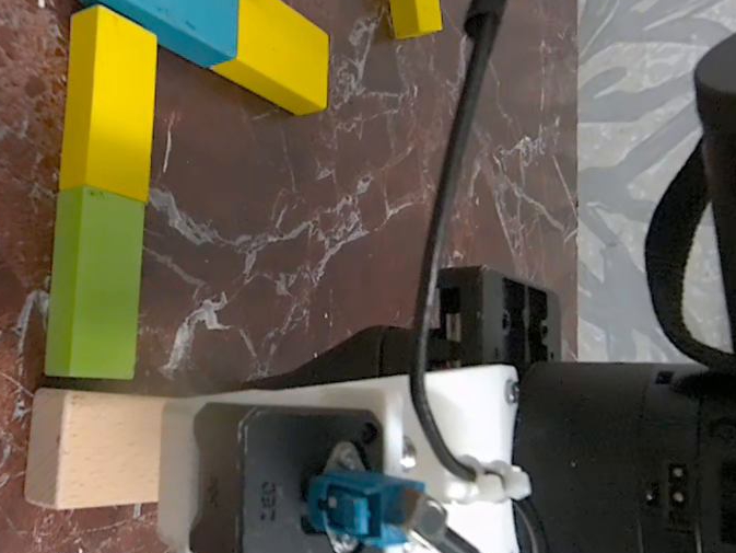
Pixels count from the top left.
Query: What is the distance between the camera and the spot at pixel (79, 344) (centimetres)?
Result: The z-distance from the camera to the spot at pixel (79, 344) is 18.8 cm.
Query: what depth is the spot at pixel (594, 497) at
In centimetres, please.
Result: The camera is separated from the spot at pixel (594, 497) by 18.9 cm.
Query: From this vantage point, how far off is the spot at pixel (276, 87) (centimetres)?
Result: Along the camera's viewing axis, the spot at pixel (276, 87) is 28.1 cm out.
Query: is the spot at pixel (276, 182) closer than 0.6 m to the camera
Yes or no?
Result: Yes
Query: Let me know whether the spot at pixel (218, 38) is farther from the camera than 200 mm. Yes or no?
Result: Yes
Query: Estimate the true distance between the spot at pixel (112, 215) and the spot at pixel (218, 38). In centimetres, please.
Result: The straight-line distance between the spot at pixel (112, 215) and the spot at pixel (218, 38) is 7.7 cm.
